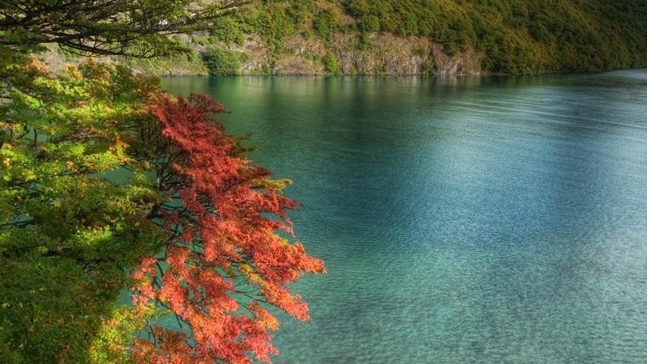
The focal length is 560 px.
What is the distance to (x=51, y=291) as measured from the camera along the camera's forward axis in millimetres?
8887

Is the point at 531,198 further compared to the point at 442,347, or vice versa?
the point at 531,198

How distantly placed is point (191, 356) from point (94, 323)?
3990 millimetres

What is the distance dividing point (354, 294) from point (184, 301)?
7.39m

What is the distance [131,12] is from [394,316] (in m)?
11.4

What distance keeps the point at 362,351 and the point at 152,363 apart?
587 cm

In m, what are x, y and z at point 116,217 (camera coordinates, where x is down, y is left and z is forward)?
(0.74, 4.23, 12.37)

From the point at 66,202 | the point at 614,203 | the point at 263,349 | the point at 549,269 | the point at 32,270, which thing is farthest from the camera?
the point at 614,203

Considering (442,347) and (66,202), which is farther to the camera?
(442,347)

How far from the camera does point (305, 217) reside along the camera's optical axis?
1035 inches

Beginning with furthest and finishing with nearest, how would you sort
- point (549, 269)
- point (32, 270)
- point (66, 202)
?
point (549, 269)
point (66, 202)
point (32, 270)

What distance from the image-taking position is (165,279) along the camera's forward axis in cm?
1320

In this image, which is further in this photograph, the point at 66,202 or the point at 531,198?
the point at 531,198

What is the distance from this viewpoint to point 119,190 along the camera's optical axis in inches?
468

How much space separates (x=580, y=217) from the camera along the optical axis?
27211 mm

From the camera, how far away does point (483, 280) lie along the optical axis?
796 inches

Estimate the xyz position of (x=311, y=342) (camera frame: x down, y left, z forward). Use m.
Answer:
(4.56, 0.25, 16.22)

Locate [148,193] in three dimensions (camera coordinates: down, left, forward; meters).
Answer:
(0.24, 3.60, 12.43)

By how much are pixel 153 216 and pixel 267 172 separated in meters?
2.95

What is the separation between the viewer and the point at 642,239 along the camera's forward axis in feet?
78.7

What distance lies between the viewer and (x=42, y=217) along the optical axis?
12038 mm

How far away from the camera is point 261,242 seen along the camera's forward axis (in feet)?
45.7

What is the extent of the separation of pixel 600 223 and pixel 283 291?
18.7m
